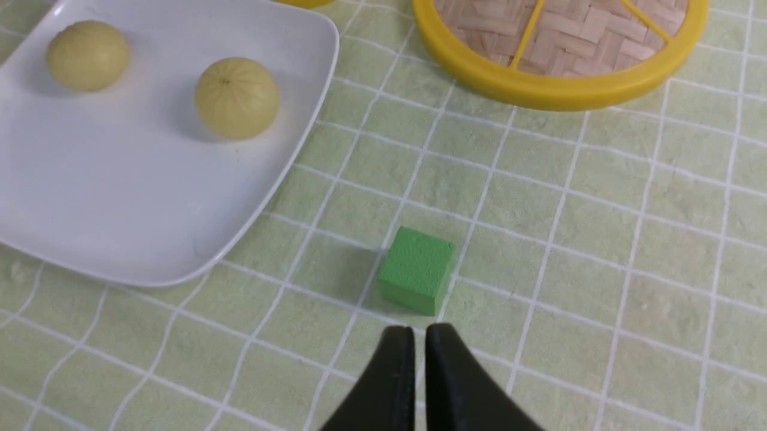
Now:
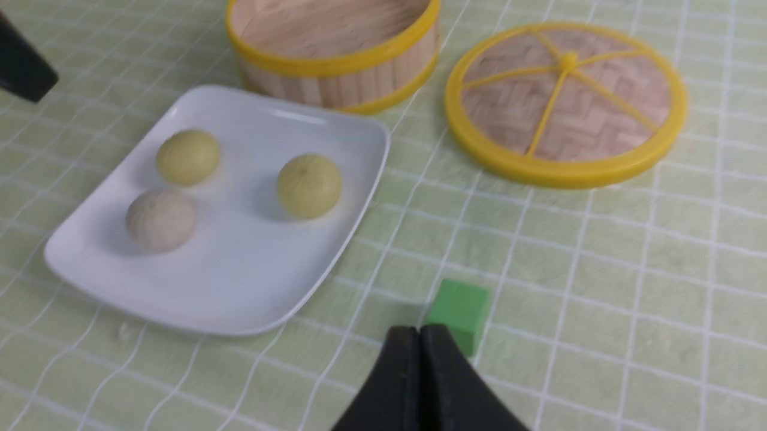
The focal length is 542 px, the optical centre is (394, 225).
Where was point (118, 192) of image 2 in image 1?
[6, 95]
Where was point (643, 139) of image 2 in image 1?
[655, 50]
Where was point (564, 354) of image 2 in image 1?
[542, 316]
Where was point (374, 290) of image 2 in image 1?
[319, 231]
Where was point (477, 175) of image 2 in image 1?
[448, 89]
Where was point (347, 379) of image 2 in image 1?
[284, 339]
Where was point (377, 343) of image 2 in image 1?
[324, 299]
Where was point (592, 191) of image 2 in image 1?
[587, 115]
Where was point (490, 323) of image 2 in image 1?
[457, 276]
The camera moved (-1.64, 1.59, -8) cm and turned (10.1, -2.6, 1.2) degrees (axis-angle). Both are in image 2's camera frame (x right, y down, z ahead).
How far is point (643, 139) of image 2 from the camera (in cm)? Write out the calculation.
Same point in image 1: (655, 50)
Lens distortion: small
Corrected for the turn = (655, 50) rotated by (-10.1, 2.6, -1.2) degrees = (672, 143)
Shift in x = 672 − 643 = 29 px
Pixels from centre = 672 − 394 = 278 px
Depth = (focal length × move right − pixels from centre × move ahead) / shift = (542 × (-1.64) − 278 × (-8)) / 29 = (-888.88 − (-2224)) / 29 = 1335.12 / 29 = 46.0 cm
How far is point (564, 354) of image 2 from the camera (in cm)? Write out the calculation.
Same point in image 1: (542, 316)
Lens distortion: small
Corrected for the turn = (542, 316) rotated by (-10.1, 2.6, -1.2) degrees = (580, 417)
Shift in y = 417 − 354 = 63 px
Pixels from centre = 417 − 225 = 192 px
Depth = (focal length × move down − pixels from centre × move ahead) / shift = (542 × 1.59 − 192 × (-8)) / 63 = (861.78 − (-1536)) / 63 = 2397.78 / 63 = 38.1 cm
